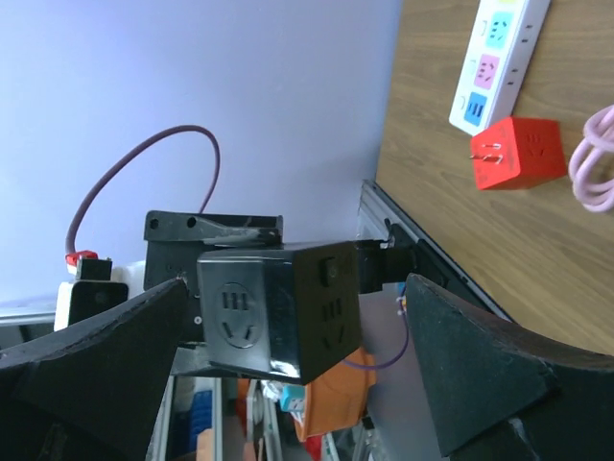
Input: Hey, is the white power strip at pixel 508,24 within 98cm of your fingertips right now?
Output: Yes
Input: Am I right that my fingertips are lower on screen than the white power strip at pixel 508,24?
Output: Yes
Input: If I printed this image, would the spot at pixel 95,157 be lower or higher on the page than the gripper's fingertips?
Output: Higher
